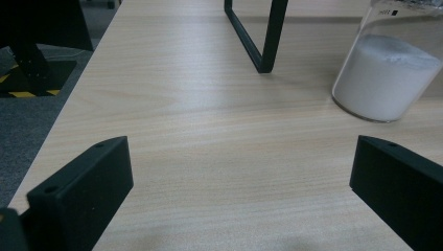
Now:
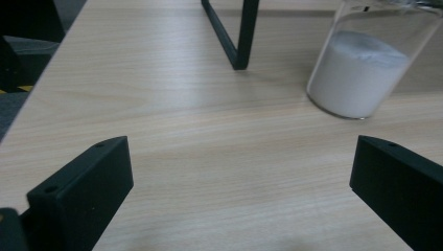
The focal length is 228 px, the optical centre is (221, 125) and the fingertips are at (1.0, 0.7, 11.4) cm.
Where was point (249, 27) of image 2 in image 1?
[275, 32]
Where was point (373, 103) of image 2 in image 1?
[402, 105]
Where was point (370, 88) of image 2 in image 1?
[399, 90]
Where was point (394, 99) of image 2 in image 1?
[427, 104]
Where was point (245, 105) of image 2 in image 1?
[269, 106]
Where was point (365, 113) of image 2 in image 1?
[393, 116]
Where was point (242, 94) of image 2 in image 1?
[267, 96]
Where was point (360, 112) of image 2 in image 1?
[389, 115]
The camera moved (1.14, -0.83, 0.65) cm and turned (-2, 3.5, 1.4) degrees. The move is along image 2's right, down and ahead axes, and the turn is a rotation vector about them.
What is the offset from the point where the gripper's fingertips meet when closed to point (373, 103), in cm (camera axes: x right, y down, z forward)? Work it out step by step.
In image 1: (402, 105)
Lens distortion: small
Without the rotation = (402, 105) rotated by (2, -3.5, -1.4) degrees = (380, 94)
Disparity in y = 94 - 103 = -9 px, too small to triangulate
Depth ~ 20.4 cm
Right of the camera ~ 13.8 cm
Down from the camera ~ -2.1 cm
From the fingertips = (right, down, depth) - fingertips = (13.8, -2.1, 20.4) - (1.0, 0.7, 11.4) = (12.8, -2.8, 9.0) cm
Between the fingers? no
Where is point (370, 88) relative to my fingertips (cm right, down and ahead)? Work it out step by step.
In image 1: (399, 90)
Lens distortion: small
Without the rotation = (399, 90) rotated by (2, -3.5, -1.4) degrees = (378, 80)
Disparity in x = 378 - 370 = 8 px, too small to triangulate
Depth ~ 19.3 cm
Right of the camera ~ 12.8 cm
Down from the camera ~ -3.2 cm
From the fingertips = (right, down, depth) - fingertips = (12.8, -3.2, 19.3) - (1.0, 0.7, 11.4) = (11.8, -3.9, 7.9) cm
Between the fingers? no
